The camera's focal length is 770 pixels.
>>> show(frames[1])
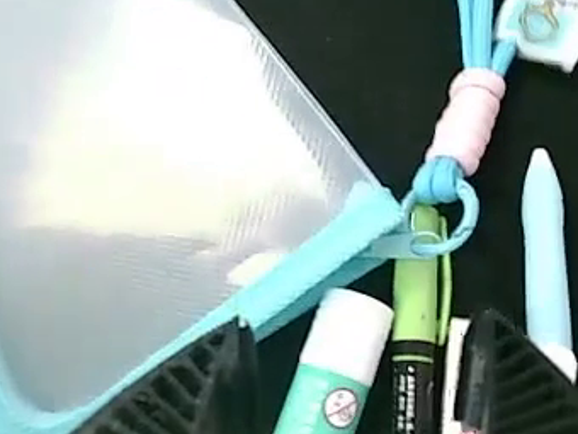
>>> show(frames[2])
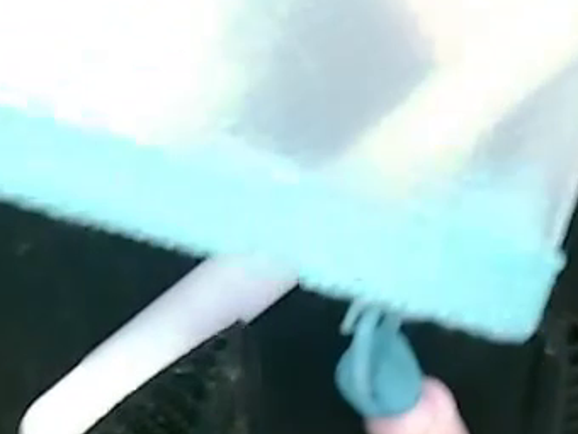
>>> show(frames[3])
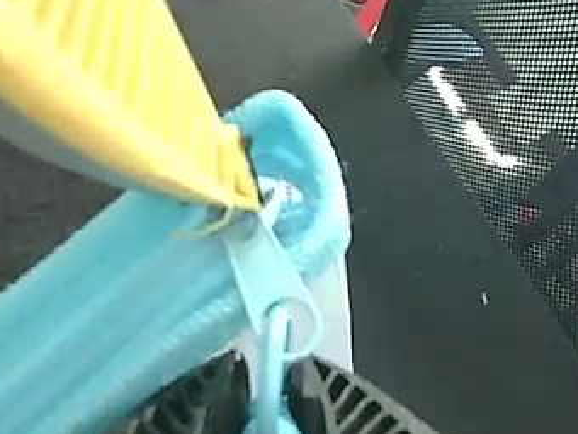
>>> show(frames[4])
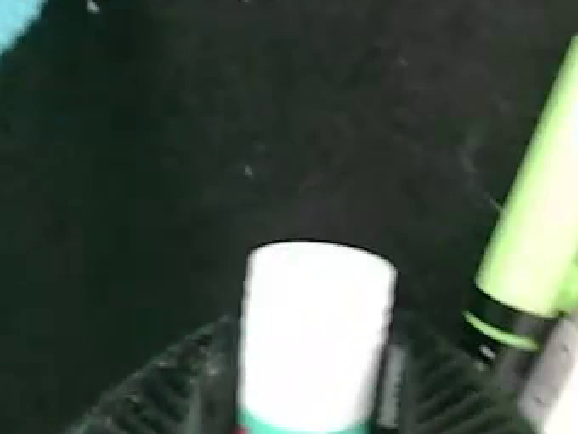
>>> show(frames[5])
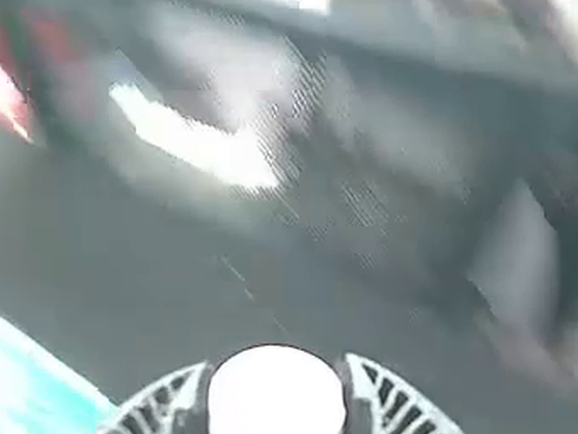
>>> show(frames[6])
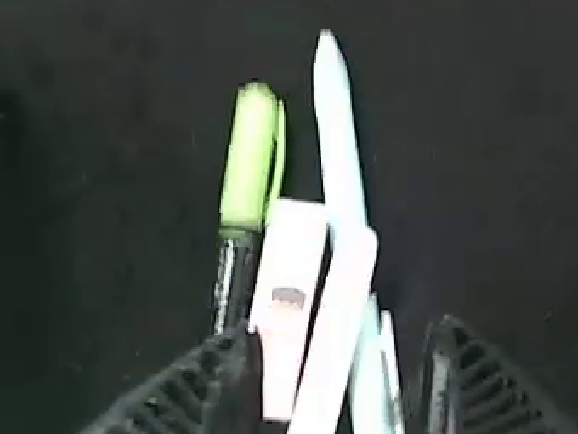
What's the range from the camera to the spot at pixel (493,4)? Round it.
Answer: ~0.25 metres.
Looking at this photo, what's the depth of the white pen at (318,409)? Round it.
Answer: ~0.21 metres.
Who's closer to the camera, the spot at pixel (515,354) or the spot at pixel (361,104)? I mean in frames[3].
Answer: The spot at pixel (515,354).
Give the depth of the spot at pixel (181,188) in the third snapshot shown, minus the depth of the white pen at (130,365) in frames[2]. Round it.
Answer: -0.03 metres.
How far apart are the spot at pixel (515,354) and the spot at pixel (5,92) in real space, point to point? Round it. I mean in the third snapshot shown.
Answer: ~0.43 metres.
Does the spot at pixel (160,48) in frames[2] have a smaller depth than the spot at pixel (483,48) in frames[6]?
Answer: Yes.
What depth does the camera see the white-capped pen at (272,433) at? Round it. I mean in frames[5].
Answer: ~0.12 metres.
